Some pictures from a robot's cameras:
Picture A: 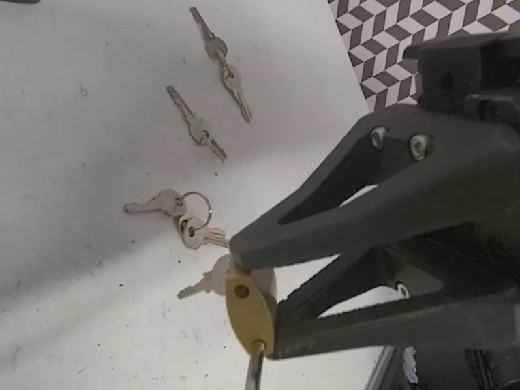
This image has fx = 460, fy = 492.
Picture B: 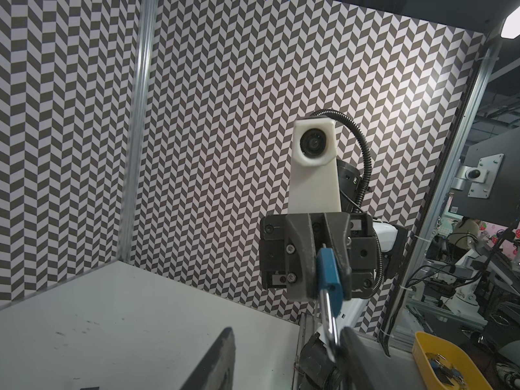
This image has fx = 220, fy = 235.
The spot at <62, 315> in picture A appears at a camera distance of 18 centimeters.
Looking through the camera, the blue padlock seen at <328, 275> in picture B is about 11 centimeters away.
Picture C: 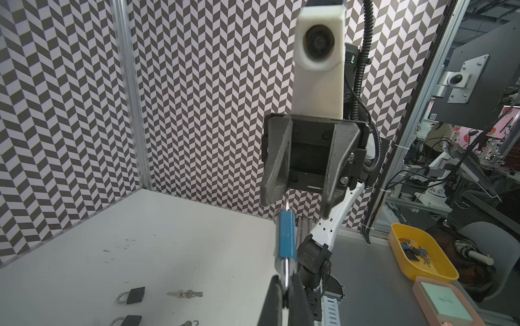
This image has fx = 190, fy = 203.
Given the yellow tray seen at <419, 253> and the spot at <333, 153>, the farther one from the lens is the yellow tray seen at <419, 253>.
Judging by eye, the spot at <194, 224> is 69 centimeters from the camera.
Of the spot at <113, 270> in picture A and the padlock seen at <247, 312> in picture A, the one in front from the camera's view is the padlock seen at <247, 312> in picture A.
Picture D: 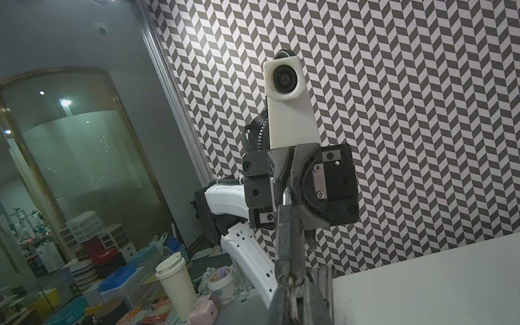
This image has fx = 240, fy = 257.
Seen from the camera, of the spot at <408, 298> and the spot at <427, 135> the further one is the spot at <427, 135>.
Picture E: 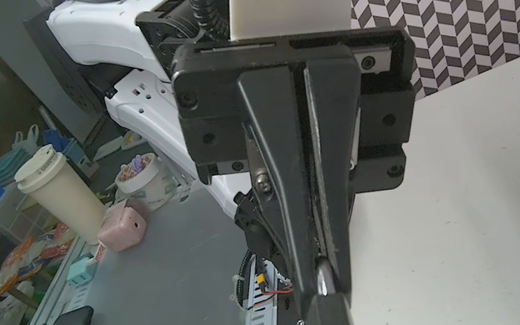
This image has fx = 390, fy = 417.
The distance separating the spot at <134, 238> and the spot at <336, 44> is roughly 67 centimeters.
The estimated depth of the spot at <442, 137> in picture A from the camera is 13 centimeters.
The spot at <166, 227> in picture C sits 67 centimeters from the camera.
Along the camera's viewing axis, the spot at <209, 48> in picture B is 77 centimeters out.
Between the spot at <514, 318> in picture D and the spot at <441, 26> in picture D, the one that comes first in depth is the spot at <514, 318> in picture D.
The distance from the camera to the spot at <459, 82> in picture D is 55 centimeters.
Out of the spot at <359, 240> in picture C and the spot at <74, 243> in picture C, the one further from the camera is the spot at <359, 240> in picture C.
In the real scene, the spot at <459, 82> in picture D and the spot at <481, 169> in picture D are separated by 24 centimeters, point to point.
